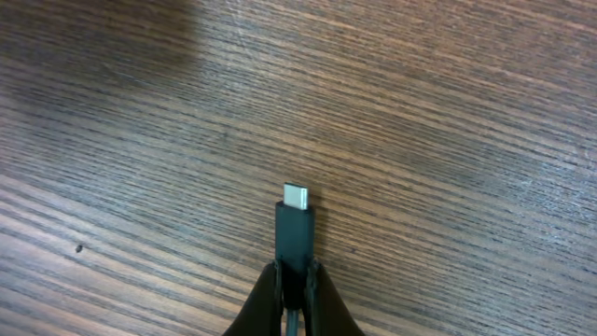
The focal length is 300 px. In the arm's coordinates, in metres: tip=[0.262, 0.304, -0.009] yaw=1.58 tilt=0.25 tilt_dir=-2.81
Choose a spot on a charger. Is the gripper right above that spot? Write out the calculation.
Charger: pixel (294, 229)
Where the gripper would land: (295, 278)
Offset right in the picture: about -0.001 m
Offset up in the picture: about 0.017 m
Picture right, in the arm's axes = (cos(yaw), sin(yaw)) = (cos(1.58), sin(1.58)) = (-0.009, 1.000)
Picture up, in the arm's axes = (-sin(yaw), cos(yaw)) = (-1.000, -0.009)
Move = offset right * picture right + offset up * picture up = -0.001 * (-0.009, 1.000) + 0.017 * (-1.000, -0.009) = (-0.017, -0.001) m
Goal = tip + move = (0.262, 0.304) + (-0.017, -0.001) = (0.245, 0.303) m
Length of the move = sqrt((-0.017)^2 + (-0.001)^2) = 0.017 m
Lined up (within 0.02 m)? 0.017 < 0.02, so yes
